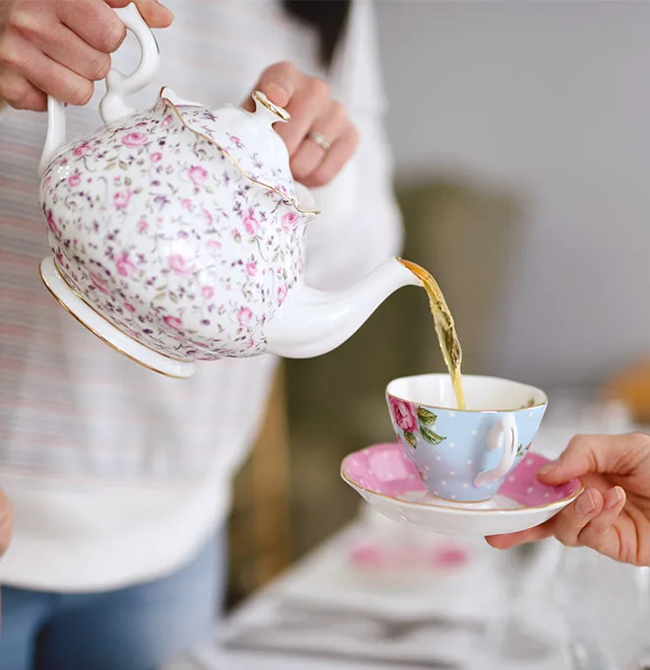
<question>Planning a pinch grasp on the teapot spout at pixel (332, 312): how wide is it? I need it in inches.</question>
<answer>1.6</answer>
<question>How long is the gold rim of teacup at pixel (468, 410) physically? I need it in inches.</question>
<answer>3.8</answer>
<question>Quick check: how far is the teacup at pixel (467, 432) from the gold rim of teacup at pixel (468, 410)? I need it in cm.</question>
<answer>1.4</answer>
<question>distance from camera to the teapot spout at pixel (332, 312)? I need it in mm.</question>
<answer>741</answer>
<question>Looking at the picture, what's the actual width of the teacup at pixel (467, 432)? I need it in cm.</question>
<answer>8.5</answer>
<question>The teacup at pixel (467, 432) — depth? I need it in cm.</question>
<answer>73.3</answer>
